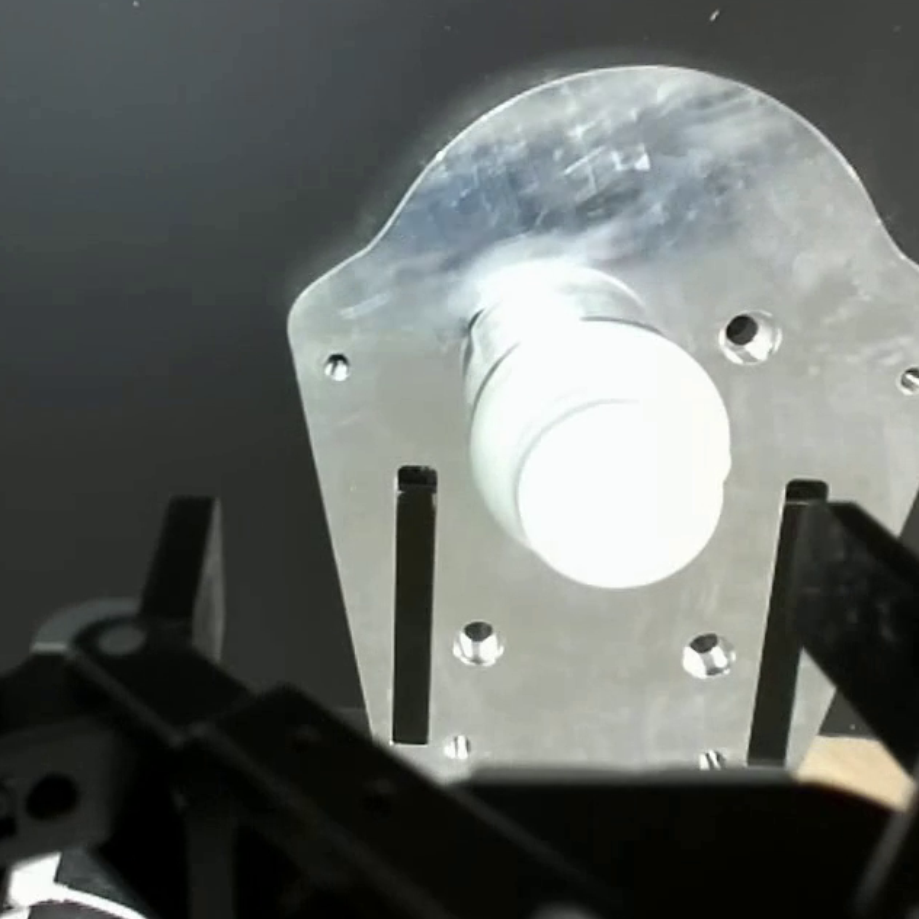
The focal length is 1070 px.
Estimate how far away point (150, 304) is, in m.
0.33
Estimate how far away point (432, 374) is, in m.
0.31
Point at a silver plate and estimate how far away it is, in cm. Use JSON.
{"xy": [647, 175], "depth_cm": 28.3}
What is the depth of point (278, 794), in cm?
8.5
